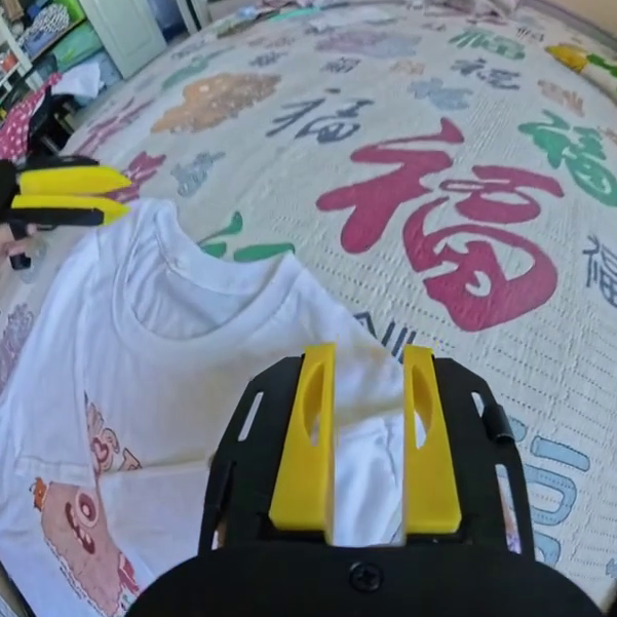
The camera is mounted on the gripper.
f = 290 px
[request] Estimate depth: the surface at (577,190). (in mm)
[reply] 211
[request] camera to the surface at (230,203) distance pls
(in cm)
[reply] 27
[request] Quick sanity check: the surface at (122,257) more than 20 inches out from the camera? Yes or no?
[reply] No
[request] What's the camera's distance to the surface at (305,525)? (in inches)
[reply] 2
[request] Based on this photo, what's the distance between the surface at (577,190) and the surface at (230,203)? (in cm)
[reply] 36
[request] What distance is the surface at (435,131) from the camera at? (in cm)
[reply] 27
